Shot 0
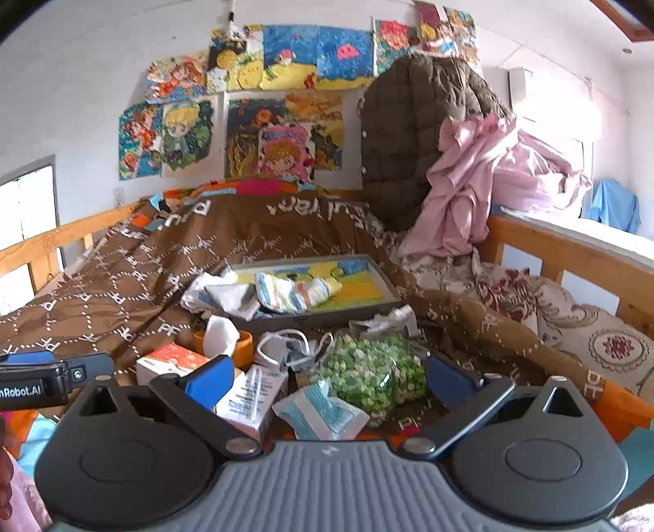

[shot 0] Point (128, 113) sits 104 cm from the camera.
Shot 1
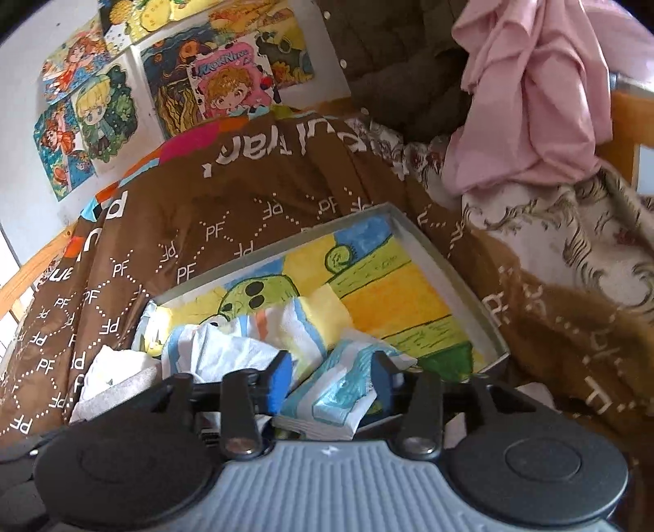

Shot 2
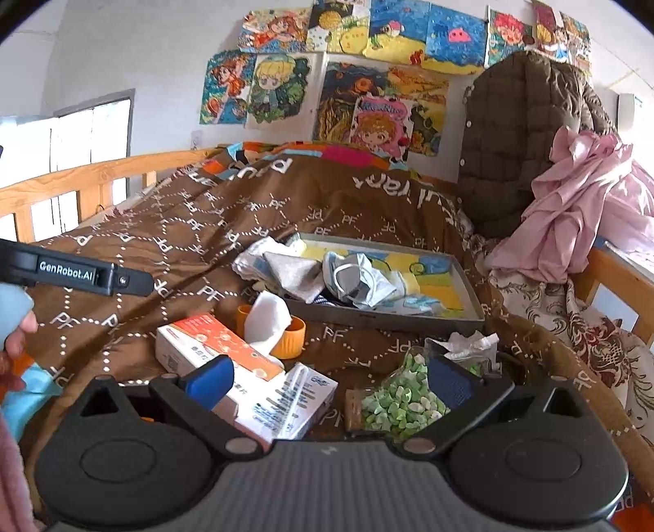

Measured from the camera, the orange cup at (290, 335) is 35 cm away.
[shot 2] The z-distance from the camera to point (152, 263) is 42 cm.
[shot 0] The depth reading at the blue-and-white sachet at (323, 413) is 29 cm.
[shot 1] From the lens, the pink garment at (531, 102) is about 23 cm away.
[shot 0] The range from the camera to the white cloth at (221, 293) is 51 cm.
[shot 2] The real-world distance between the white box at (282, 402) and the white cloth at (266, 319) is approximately 11 cm.
